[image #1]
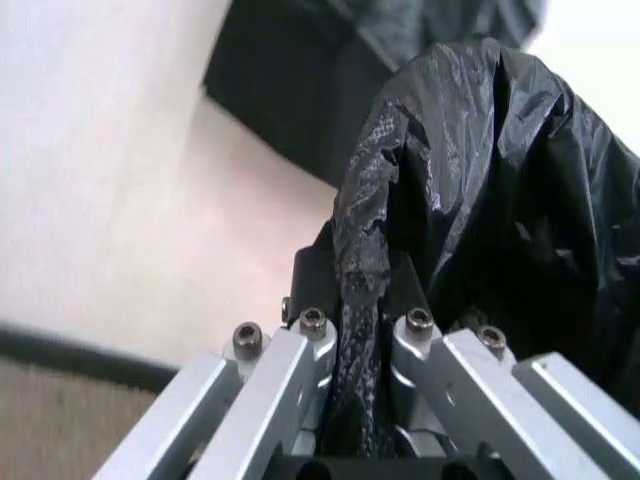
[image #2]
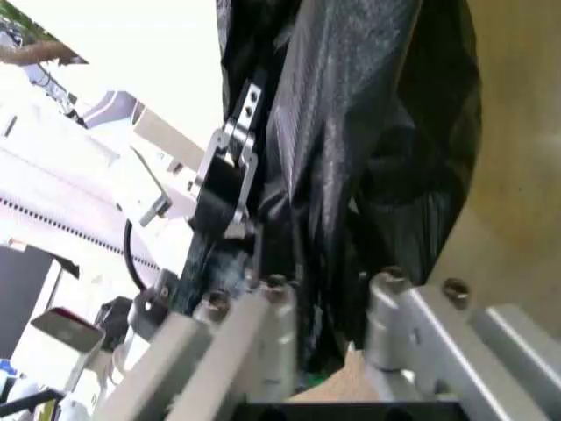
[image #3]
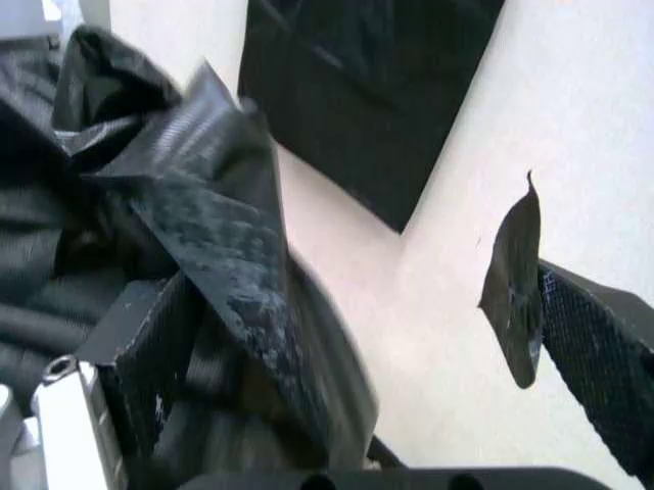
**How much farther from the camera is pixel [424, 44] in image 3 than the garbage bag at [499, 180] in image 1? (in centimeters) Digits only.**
22.2

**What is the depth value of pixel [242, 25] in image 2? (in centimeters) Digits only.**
21.9

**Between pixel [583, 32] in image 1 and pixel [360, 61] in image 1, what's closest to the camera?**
pixel [360, 61] in image 1

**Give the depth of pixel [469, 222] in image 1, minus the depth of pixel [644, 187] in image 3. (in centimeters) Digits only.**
-18.5

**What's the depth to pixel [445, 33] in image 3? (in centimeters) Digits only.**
35.3

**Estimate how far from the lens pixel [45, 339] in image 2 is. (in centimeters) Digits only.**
18.6

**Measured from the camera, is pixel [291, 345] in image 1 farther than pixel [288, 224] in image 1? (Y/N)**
N.

